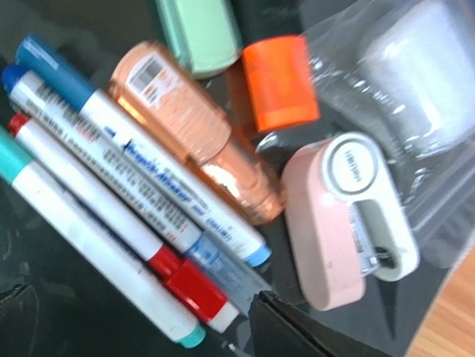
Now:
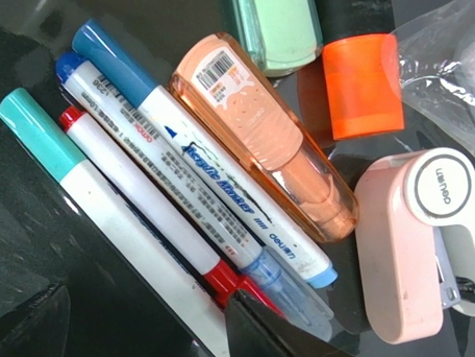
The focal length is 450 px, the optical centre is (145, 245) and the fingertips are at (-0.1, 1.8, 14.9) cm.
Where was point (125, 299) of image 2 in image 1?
[80, 287]
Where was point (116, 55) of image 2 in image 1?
[56, 64]
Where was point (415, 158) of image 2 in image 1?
[327, 143]
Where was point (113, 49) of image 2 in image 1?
[53, 59]
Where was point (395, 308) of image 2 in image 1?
[322, 277]
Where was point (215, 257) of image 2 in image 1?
[157, 243]
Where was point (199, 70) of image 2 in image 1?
[132, 75]
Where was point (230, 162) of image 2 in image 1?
[166, 156]
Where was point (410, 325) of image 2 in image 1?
[336, 291]
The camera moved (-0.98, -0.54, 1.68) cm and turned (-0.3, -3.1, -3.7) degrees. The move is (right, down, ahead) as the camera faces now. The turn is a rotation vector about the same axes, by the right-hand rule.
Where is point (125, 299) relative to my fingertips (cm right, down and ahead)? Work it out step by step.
Same point in image 1: (80, 287)
Lens distortion: small
Without the rotation = (80, 287) rotated by (0.3, 3.1, 3.7) degrees = (102, 281)
Parallax in x = 102 - 125 = -23 px
Pixels from centre = 102 - 145 = -43 px
Depth = (focal length * move right - pixels from centre * move ahead) / parallax = (450 * (-0.98) - (-43) * 1.68) / (-23) = (-441 - (-72.24)) / (-23) = -368.76 / (-23) = 16.0 cm
Right of the camera = (x - centre x) * depth / focal length = (125 - 145) * 16.0 / 450 = -0.7 cm
Down from the camera = (y - centre y) * depth / focal length = (299 - 245) * 16.0 / 450 = 1.9 cm
From the fingertips = (right, down, depth) - fingertips = (-0.7, 1.9, 16.0) - (-0.1, 1.8, 14.9) = (-0.6, 0.1, 1.1) cm
Would closing now pinch that exact spot? maybe
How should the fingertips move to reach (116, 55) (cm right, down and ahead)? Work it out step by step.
Same point in image 1: (56, 64)
Lens distortion: small
Without the rotation = (56, 64) rotated by (0.3, 3.1, 3.7) degrees = (93, 58)
Parallax in x = 93 - 116 = -23 px
Pixels from centre = 93 - 145 = -52 px
Depth = (focal length * move right - pixels from centre * move ahead) / parallax = (450 * (-0.98) - (-52) * 1.68) / (-23) = (-441 - (-87.36)) / (-23) = -353.64 / (-23) = 15.4 cm
Right of the camera = (x - centre x) * depth / focal length = (116 - 145) * 15.4 / 450 = -1.0 cm
Down from the camera = (y - centre y) * depth / focal length = (55 - 245) * 15.4 / 450 = -6.5 cm
From the fingertips = (right, down, depth) - fingertips = (-1.0, -6.5, 15.4) - (-0.1, 1.8, 14.9) = (-0.9, -8.3, 0.5) cm
Would closing now pinch that exact spot? no
